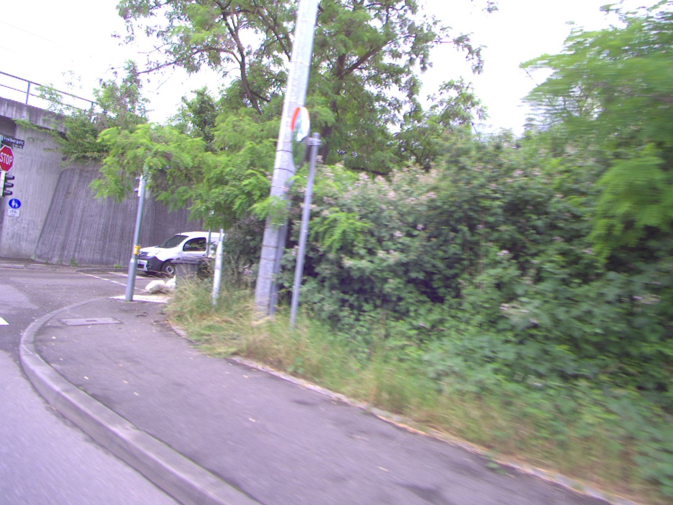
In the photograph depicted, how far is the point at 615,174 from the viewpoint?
3792 mm

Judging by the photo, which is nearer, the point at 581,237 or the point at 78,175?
the point at 581,237

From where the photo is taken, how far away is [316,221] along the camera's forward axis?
22.2ft

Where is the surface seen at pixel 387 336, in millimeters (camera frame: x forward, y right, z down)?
(6217, 773, 1228)

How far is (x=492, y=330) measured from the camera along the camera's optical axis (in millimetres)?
5030

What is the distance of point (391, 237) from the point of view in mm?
6317

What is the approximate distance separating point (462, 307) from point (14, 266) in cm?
1581

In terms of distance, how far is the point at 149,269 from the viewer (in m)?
15.4

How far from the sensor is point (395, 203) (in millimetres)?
6325

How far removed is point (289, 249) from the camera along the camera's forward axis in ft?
25.5

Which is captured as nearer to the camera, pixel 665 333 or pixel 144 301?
pixel 665 333

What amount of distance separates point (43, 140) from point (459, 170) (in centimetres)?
1937

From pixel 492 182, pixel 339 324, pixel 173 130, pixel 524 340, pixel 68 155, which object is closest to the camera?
pixel 524 340

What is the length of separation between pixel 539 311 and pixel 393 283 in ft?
6.48

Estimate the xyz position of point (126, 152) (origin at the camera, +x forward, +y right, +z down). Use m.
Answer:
(7.16, -3.50, -1.61)

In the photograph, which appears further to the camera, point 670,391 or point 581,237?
point 581,237

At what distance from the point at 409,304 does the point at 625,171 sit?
120 inches

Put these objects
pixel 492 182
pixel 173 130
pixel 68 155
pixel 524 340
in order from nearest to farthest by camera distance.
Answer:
pixel 524 340 → pixel 492 182 → pixel 173 130 → pixel 68 155

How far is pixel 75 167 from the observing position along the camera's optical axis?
1803 cm

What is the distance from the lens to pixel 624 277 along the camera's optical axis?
411 cm

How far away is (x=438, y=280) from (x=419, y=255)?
52 cm

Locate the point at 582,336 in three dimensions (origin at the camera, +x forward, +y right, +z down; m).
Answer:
(4.33, 2.65, 0.87)

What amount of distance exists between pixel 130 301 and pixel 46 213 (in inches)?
496
